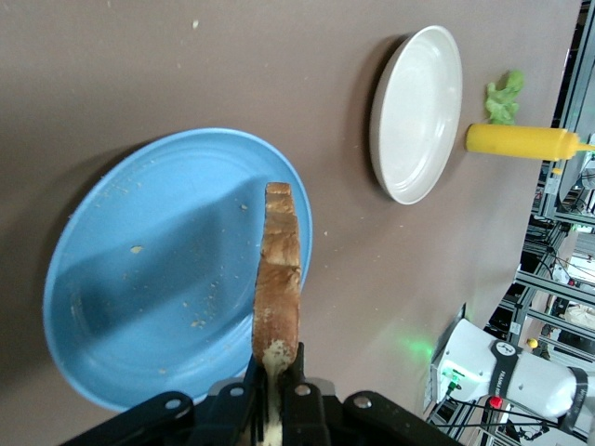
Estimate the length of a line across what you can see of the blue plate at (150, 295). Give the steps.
True size ≈ 19.9 cm
Edge pixels: (87, 398), (260, 138)
Size in the image = √((260 - 87)² + (398 - 138)²) = 312 px
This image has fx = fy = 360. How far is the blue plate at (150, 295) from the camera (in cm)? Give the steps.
Distance from the camera = focal length × true size / size in the image = 360 × 19.9 / 312 = 23.0 cm
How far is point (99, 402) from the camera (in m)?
0.220
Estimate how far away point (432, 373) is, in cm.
87.5
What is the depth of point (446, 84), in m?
0.467
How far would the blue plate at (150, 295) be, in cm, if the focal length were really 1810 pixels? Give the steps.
Distance from the camera = focal length × true size / size in the image = 1810 × 19.9 / 312 = 115.4 cm
